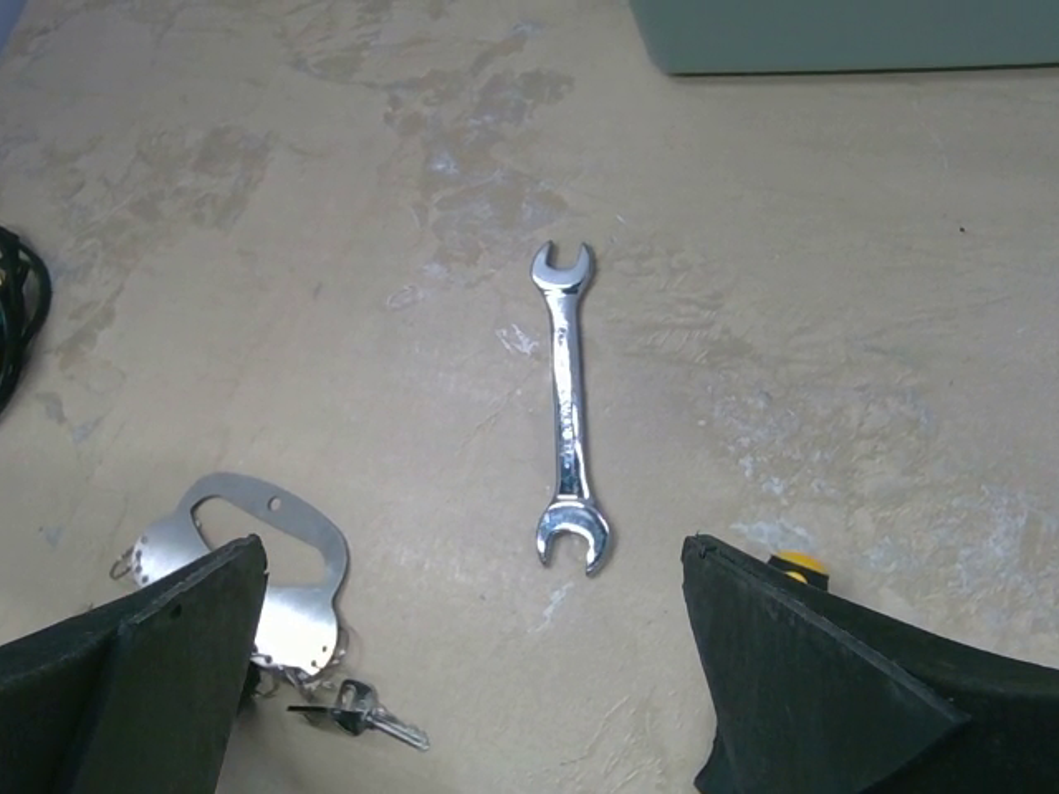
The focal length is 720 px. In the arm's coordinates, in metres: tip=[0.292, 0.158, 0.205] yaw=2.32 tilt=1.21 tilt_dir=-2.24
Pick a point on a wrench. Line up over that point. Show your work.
Wrench: at (575, 516)
Where the gripper would land: (642, 611)
Offset right in the picture ≈ -0.027 m
Offset up in the picture ≈ 0.043 m
Picture right, in the arm's axes = (cos(yaw), sin(yaw)) = (cos(2.32), sin(2.32)) = (-0.681, 0.732)
Picture up, in the arm's axes = (-sin(yaw), cos(yaw)) = (-0.732, -0.681)
Move = offset right · picture right + offset up · picture up = -0.027 · (-0.681, 0.732) + 0.043 · (-0.732, -0.681) = (-0.013, -0.049) m
Goal = tip + move = (0.292, 0.158) + (-0.013, -0.049) = (0.279, 0.109) m
Length of the move = √((-0.013)² + (-0.049)²) = 0.051 m
Lined up before the move (within 0.02 m)? 0.051 ≥ 0.02, so no
